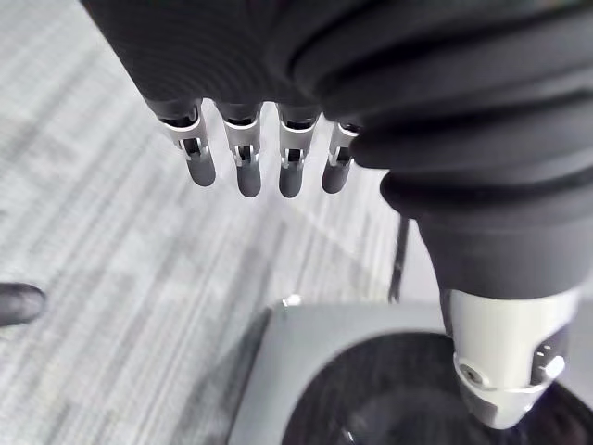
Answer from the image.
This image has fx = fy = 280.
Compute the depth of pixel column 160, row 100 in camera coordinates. Relative to the camera, pixel column 160, row 100 sits at a depth of 89 millimeters.
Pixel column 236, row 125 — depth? In this image, the depth of pixel column 236, row 125 is roughly 137 millimeters.
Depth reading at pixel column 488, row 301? In this image, the depth of pixel column 488, row 301 is roughly 97 millimeters.
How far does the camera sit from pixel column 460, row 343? Pixel column 460, row 343 appears at a camera distance of 119 millimeters.
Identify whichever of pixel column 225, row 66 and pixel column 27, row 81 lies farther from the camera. Checking pixel column 225, row 66 against pixel column 27, row 81, the farther from the camera turns out to be pixel column 27, row 81.
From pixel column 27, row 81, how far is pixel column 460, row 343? The vector from pixel column 27, row 81 to pixel column 460, row 343 has a length of 695 millimeters.
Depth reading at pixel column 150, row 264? Pixel column 150, row 264 sits 536 millimeters from the camera.
